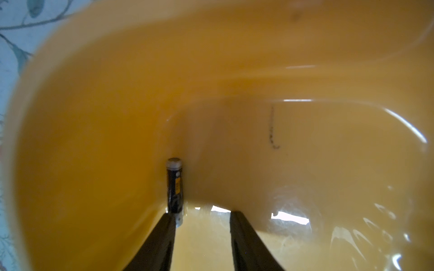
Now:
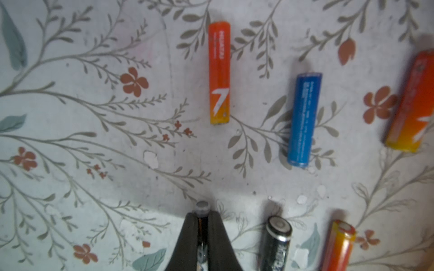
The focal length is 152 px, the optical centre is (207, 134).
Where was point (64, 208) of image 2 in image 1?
out of view
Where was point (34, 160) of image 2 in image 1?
out of view
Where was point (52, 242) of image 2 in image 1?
out of view
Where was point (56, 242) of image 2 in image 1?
out of view
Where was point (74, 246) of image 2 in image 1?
out of view
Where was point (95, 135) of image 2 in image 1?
out of view
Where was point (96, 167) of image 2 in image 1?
out of view
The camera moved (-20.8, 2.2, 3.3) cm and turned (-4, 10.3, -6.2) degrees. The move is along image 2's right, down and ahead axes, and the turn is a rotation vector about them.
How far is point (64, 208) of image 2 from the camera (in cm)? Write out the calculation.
Match in image 1: out of view, so can't triangulate
Estimated depth ≈ 10.4 cm
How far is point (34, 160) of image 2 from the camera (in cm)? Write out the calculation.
Match in image 1: out of view, so can't triangulate
Estimated depth ≈ 9.7 cm
